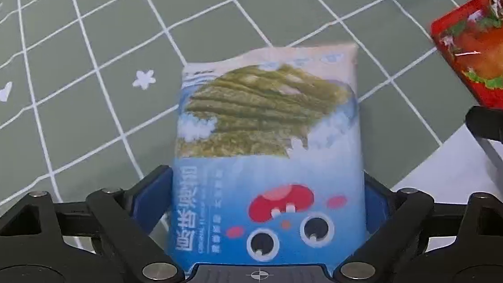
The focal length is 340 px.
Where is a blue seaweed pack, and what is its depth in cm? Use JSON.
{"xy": [268, 181], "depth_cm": 13.2}
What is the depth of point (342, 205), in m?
0.125
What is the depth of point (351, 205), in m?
0.123
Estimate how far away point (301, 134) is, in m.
0.140
